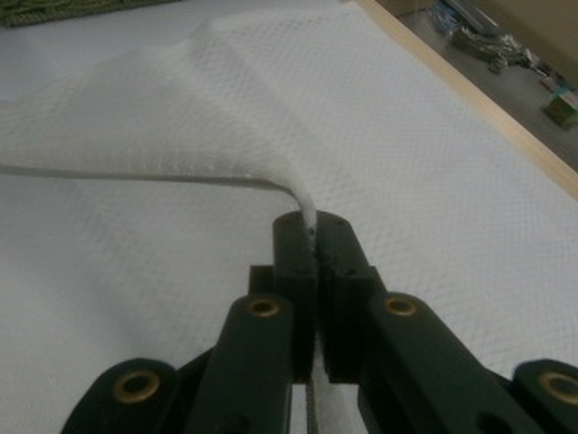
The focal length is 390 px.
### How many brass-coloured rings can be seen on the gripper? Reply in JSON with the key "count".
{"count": 4}

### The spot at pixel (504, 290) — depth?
260 mm

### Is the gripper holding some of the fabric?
Yes, a fold of it.

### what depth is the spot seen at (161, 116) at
240 mm

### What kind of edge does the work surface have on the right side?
The work surface has a light wooden edge along its right side.

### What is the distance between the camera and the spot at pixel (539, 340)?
247 mm

